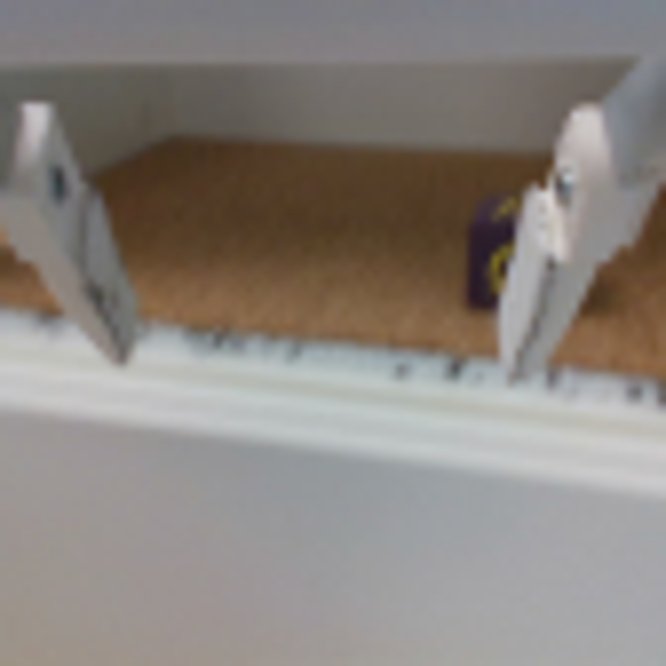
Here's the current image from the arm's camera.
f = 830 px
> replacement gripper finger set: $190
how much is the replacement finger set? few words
$190 for the set
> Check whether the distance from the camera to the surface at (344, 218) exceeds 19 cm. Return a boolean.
true
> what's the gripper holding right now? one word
Nothing
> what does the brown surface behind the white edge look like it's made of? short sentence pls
It looks like cork or a similar cork-textured board.
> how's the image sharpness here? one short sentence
The image is blurry and low-res throughout.
